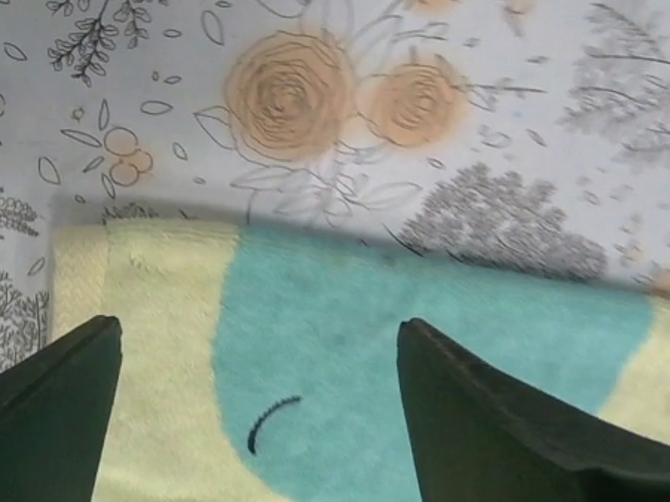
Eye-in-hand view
Is the towel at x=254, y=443 at a distance of less than 5 cm from the tips of the gripper fingers?
no
